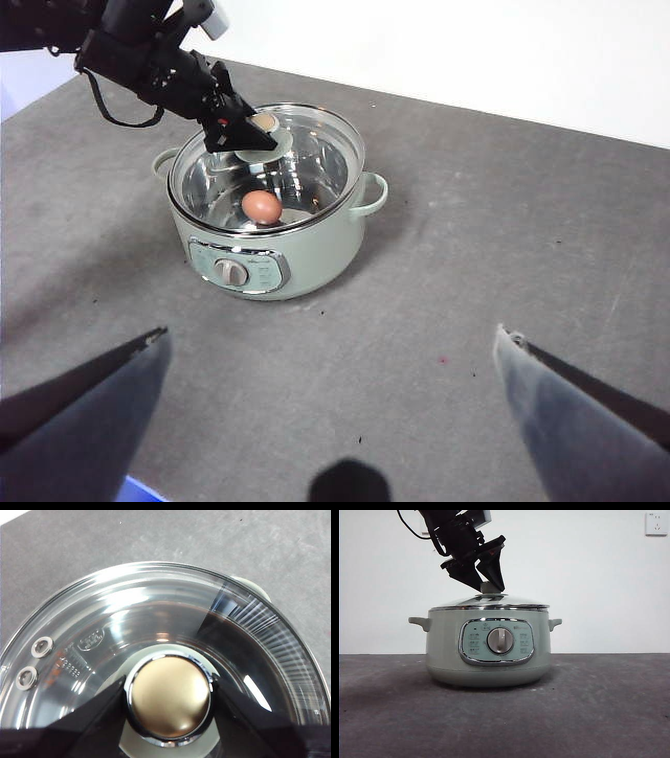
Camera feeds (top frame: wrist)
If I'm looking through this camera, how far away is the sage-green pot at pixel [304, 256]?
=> 0.536 m.
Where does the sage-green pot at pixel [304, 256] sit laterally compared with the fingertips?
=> Left by 0.044 m.
